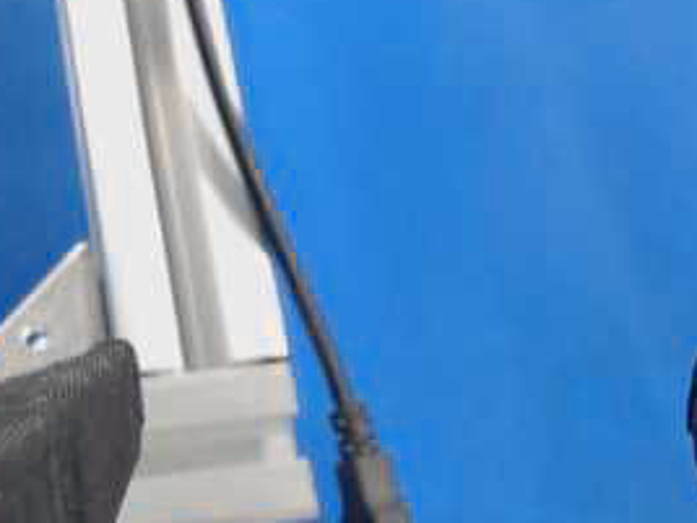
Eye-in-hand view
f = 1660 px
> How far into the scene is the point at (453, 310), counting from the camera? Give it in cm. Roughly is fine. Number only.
33
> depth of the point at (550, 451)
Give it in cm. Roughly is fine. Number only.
32
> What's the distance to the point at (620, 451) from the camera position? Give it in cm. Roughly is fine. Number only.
32
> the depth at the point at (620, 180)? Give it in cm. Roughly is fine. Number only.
36
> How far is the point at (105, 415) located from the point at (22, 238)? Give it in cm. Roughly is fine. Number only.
18
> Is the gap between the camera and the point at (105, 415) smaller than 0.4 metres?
Yes.
